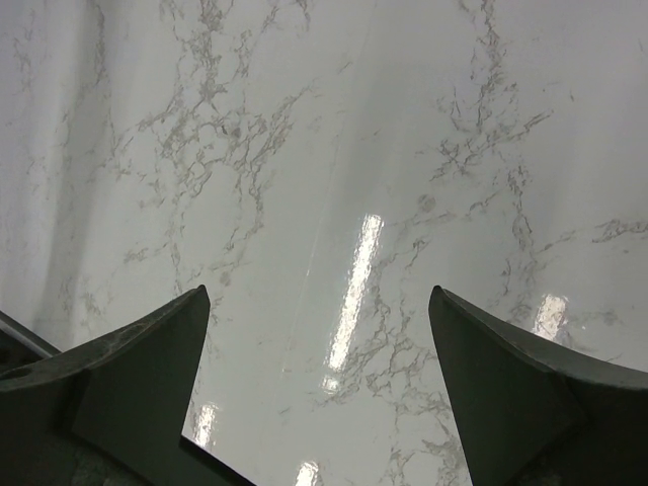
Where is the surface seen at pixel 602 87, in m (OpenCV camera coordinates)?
(0.173, -0.097, 0.242)

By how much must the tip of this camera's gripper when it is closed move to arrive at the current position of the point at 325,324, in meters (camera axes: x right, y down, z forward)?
(0.005, 0.045, 0.175)

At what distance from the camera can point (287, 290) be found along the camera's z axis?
34.0cm

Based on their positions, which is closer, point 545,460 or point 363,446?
point 545,460

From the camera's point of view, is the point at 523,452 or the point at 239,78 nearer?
the point at 523,452

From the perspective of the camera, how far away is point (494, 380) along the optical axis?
0.095m

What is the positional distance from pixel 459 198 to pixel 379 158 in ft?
0.222

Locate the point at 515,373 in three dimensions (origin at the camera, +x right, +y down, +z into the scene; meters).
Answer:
(0.042, 0.028, 0.084)

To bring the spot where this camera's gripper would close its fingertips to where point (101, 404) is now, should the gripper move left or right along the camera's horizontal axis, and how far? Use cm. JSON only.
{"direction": "left", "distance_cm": 4.3}

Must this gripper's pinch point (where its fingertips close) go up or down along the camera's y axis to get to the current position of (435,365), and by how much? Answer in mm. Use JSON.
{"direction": "down", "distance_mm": 67}

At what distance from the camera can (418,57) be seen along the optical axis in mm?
291

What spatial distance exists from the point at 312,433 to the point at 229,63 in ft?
1.111

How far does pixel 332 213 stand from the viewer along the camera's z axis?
32.1cm

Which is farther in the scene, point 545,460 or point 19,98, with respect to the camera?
point 19,98

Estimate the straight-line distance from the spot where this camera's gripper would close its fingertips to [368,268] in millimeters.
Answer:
164

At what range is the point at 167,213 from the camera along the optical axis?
0.401 m

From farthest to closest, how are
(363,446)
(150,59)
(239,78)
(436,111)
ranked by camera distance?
(150,59) → (239,78) → (363,446) → (436,111)

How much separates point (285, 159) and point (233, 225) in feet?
0.257

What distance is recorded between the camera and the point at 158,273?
16.02 inches

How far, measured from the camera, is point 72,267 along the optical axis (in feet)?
1.542

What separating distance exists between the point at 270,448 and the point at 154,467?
0.896 ft

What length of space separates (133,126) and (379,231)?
29.8 centimetres

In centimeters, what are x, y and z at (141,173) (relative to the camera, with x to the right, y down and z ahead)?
(-19.2, -7.5, 41.8)

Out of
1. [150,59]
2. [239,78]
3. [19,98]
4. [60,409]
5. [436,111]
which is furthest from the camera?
[19,98]

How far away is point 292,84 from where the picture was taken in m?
0.338

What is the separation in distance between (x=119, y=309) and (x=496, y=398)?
1.416 feet

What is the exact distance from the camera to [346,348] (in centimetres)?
31.6
